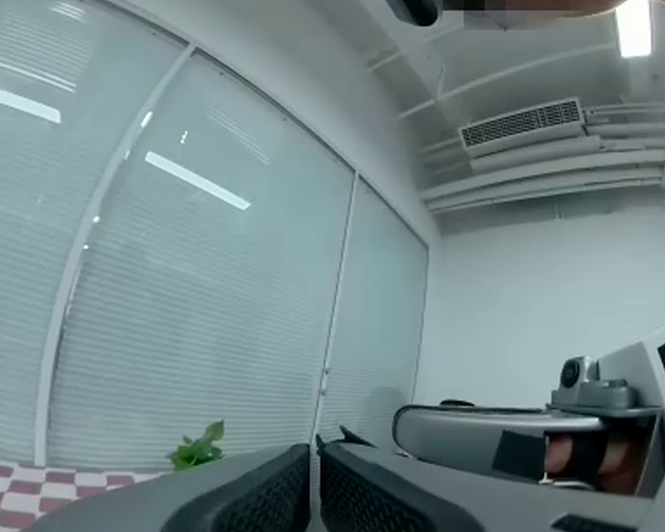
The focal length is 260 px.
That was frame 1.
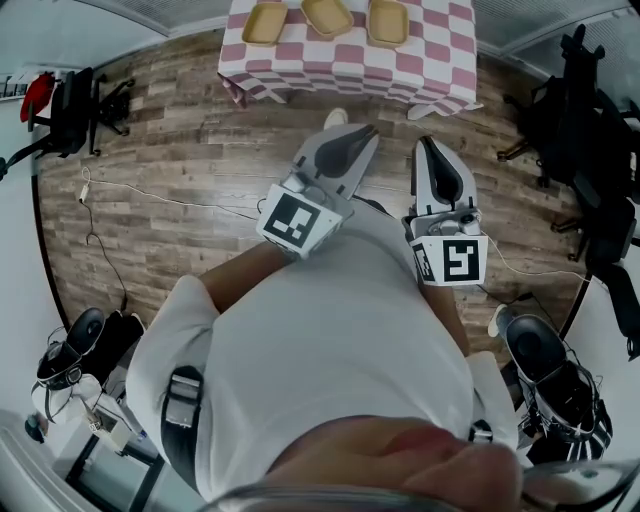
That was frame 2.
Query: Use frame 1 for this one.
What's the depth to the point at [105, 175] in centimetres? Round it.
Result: 66
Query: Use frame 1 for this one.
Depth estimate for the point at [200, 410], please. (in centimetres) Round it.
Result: 75
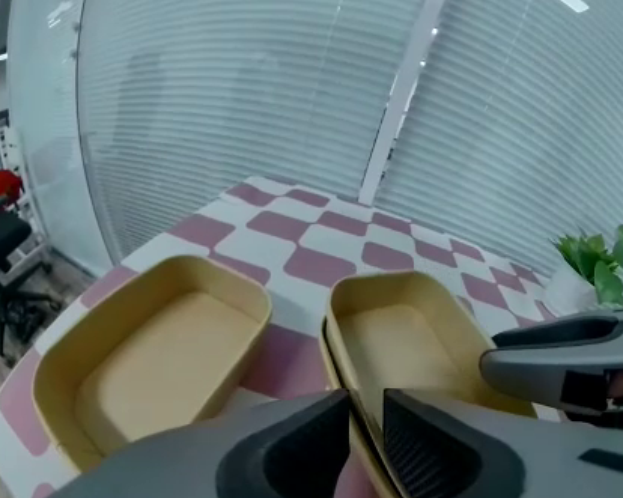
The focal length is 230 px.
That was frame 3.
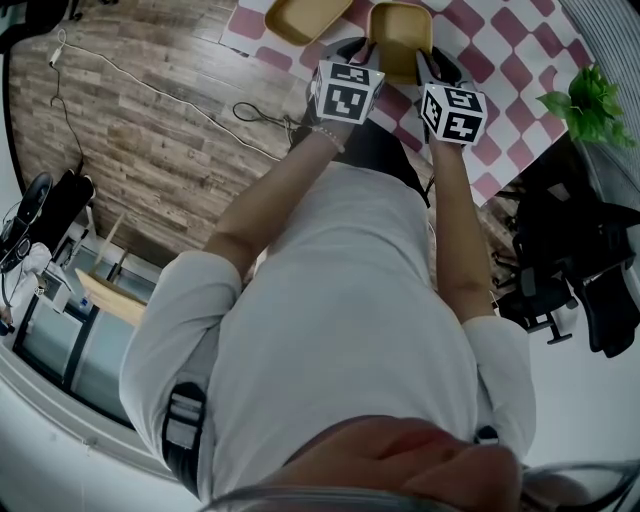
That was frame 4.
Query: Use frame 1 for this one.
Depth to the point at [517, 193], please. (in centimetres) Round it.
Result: 194
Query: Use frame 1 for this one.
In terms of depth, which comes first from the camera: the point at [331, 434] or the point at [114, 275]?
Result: point at [114, 275]
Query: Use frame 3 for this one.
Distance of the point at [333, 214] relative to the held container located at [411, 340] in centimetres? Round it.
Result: 30
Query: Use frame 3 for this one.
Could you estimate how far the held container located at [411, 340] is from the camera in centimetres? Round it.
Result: 16
